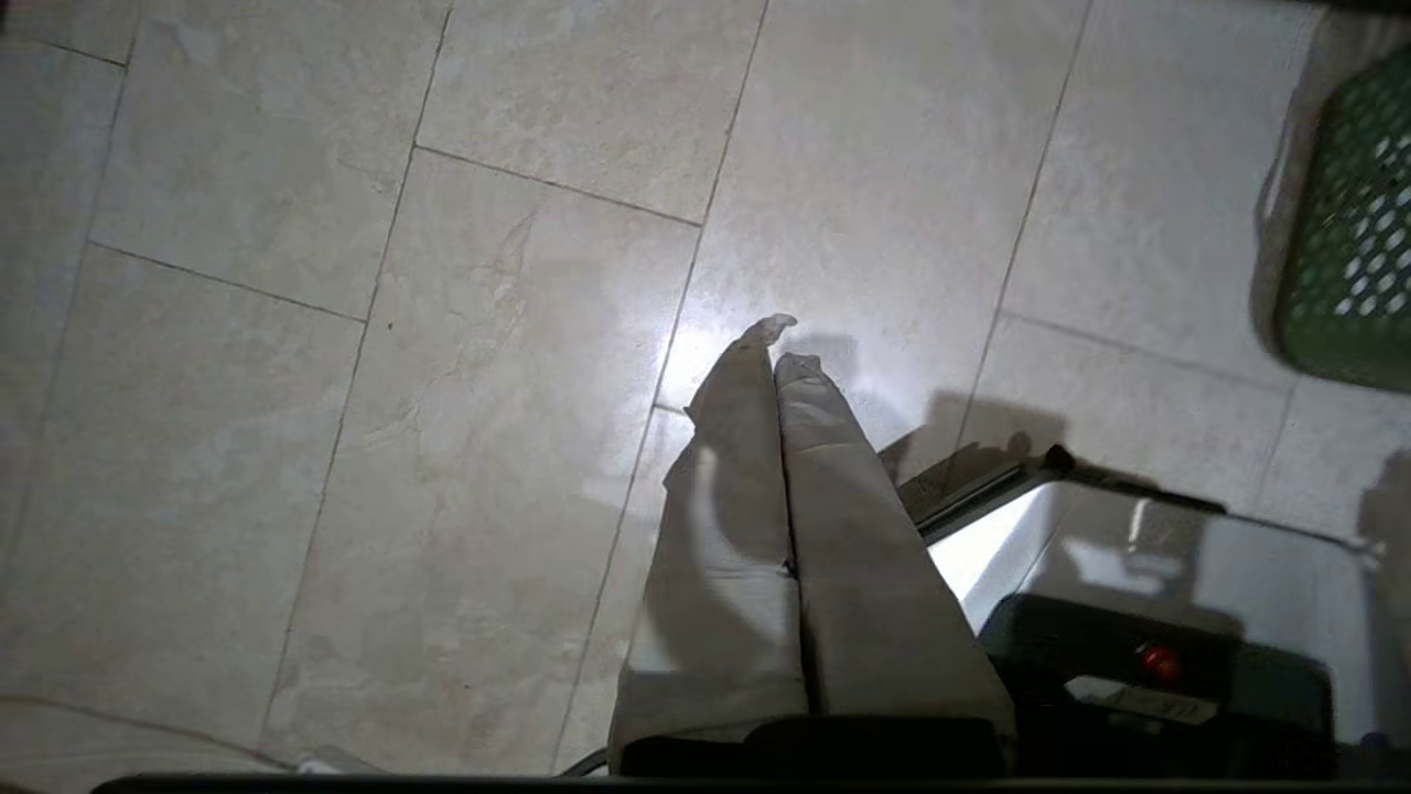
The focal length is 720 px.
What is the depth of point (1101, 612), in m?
0.548
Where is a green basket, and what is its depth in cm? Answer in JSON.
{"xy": [1345, 290], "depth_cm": 67.8}
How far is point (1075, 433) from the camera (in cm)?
80.1
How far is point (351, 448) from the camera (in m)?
0.838
